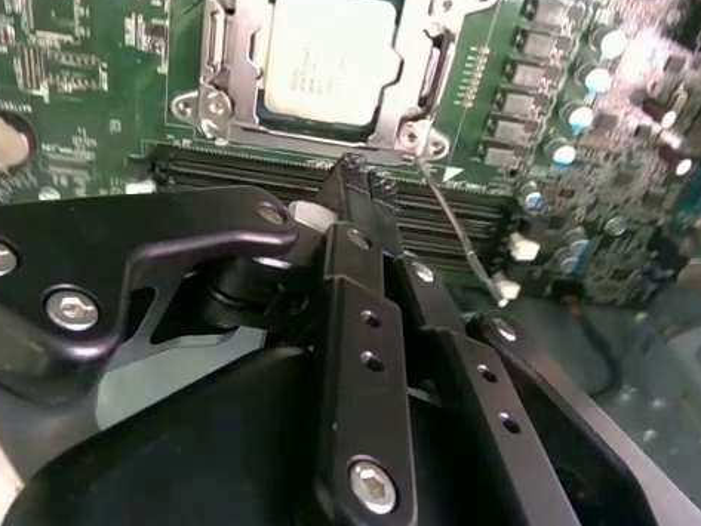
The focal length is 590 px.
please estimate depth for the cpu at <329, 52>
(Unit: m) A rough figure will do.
The camera is 0.19 m from the cpu at <329, 52>.
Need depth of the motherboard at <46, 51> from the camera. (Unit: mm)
192 mm.
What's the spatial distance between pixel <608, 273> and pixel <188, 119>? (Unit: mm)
Roughly 186 mm in a straight line.
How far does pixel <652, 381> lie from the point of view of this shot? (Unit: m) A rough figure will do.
Its depth is about 0.22 m.
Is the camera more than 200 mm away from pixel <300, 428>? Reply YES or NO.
NO.
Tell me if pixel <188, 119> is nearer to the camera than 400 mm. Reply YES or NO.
YES.
